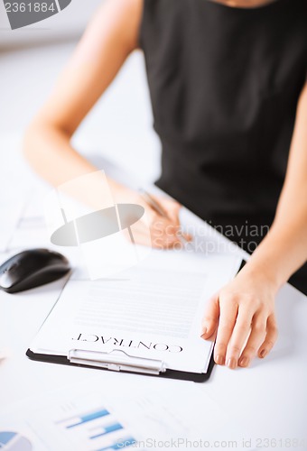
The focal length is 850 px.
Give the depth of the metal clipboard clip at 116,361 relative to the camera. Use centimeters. 102.4 cm.
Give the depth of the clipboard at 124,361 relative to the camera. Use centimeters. 102.4 cm.
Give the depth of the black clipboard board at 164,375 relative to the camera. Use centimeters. 101.6 cm.
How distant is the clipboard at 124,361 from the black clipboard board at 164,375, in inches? 2.1 in.
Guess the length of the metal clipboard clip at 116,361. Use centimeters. 11.9 cm.
